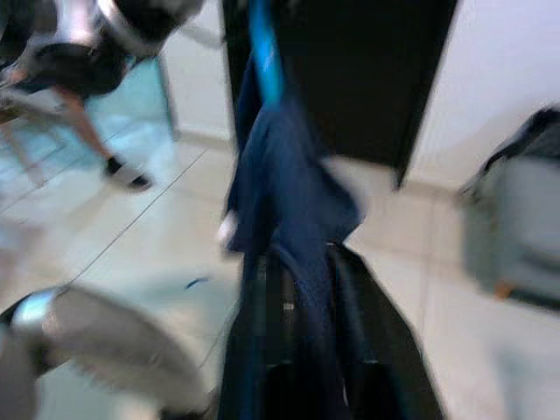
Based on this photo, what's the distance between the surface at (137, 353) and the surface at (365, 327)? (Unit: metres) 0.465
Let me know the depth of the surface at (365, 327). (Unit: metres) 0.065
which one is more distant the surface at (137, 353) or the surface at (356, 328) surface at (137, 353)
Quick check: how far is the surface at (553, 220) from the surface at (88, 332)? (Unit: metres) 1.030
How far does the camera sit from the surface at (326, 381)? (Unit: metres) 0.069
